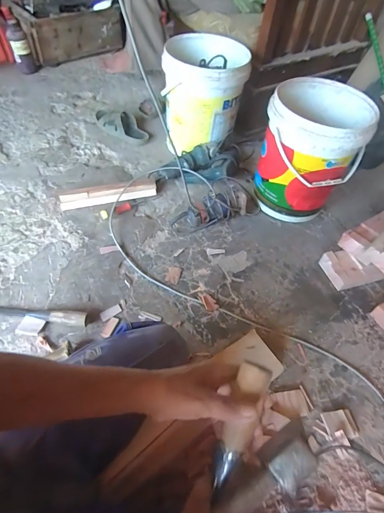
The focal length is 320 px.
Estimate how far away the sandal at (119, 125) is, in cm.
136.9
